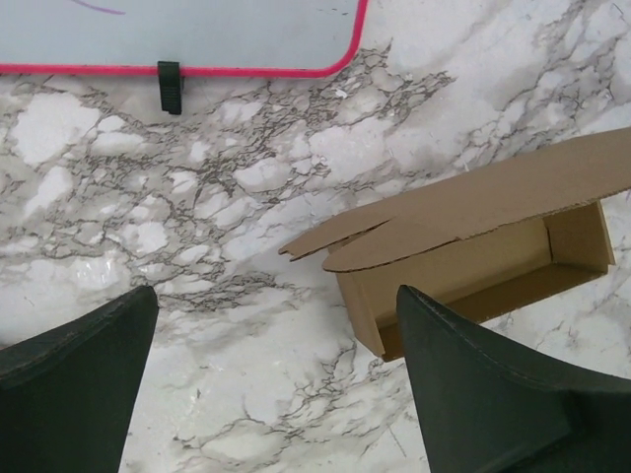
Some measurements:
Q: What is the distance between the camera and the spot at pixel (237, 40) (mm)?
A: 257 millimetres
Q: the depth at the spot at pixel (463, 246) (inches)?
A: 13.2 inches
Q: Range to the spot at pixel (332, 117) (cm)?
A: 31.5 centimetres
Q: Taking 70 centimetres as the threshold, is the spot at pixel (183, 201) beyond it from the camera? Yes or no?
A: No
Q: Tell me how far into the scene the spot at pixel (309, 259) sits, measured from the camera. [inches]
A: 12.4 inches
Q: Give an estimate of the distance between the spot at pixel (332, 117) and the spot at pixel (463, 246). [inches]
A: 5.5 inches
